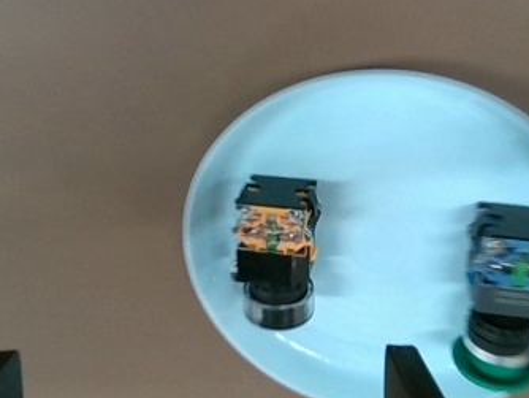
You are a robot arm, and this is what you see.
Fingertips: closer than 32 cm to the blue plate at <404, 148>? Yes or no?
Yes.
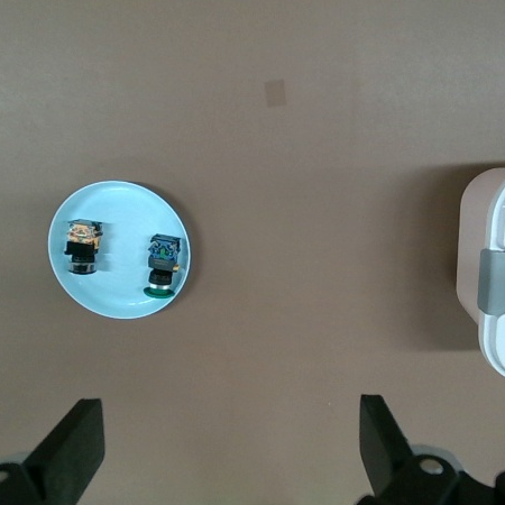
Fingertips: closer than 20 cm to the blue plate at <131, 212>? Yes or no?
No.
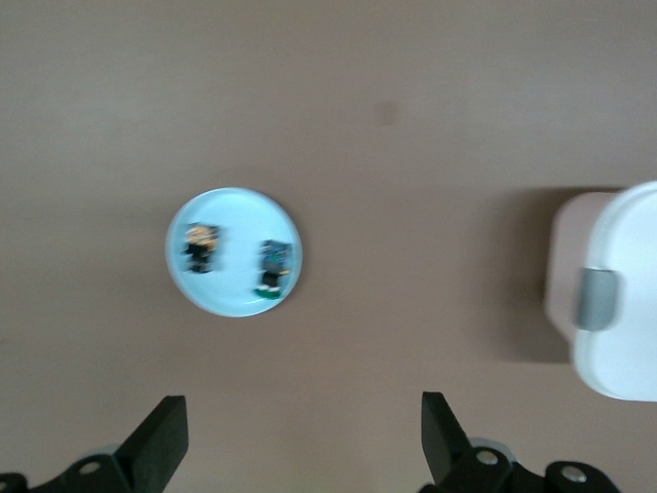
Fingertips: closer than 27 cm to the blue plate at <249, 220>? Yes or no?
No.
